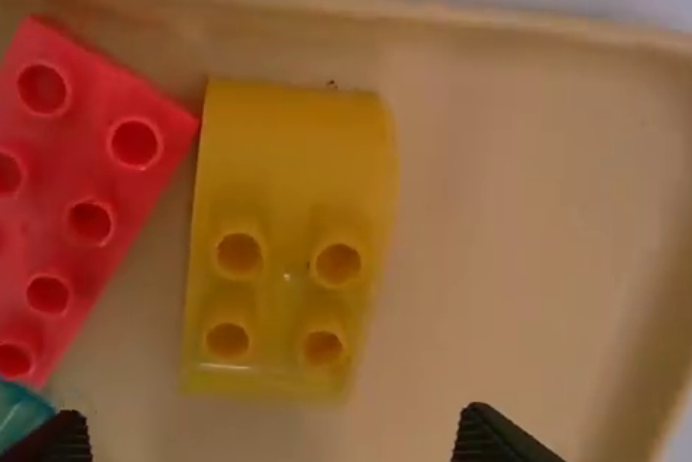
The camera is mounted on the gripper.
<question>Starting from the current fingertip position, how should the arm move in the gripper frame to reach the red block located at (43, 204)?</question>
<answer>Relative to the gripper's fingertips, the red block located at (43, 204) is positioned 1.6 in left, 1.3 in up and 0.8 in forward.</answer>
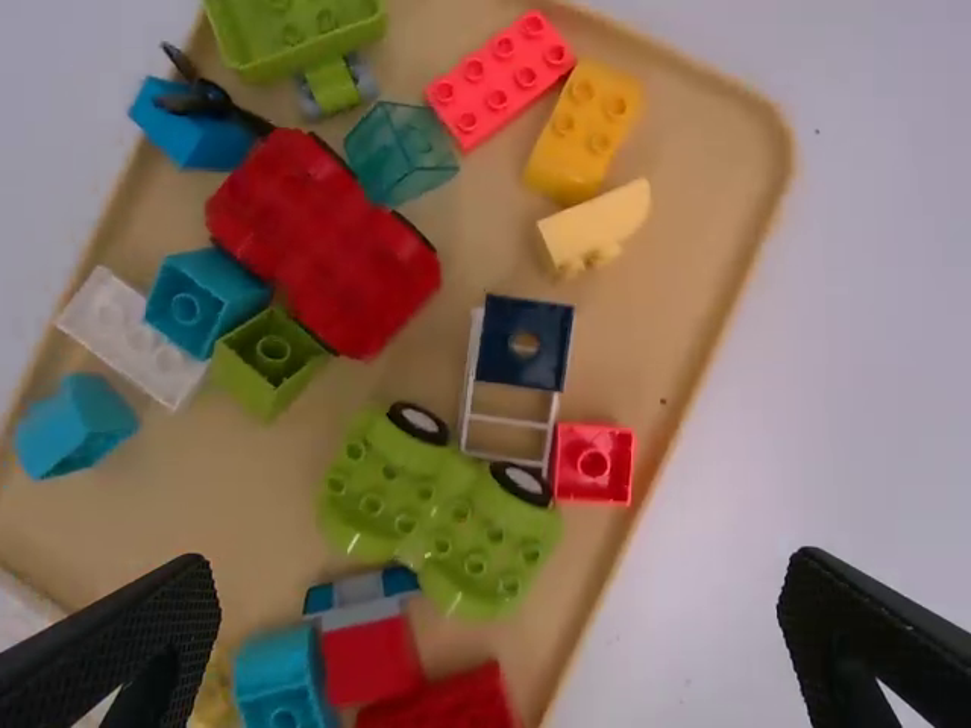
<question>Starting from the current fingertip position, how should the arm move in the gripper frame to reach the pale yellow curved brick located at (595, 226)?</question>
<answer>Relative to the gripper's fingertips, the pale yellow curved brick located at (595, 226) is positioned 1.5 in right, 0.8 in up and 6.7 in forward.</answer>
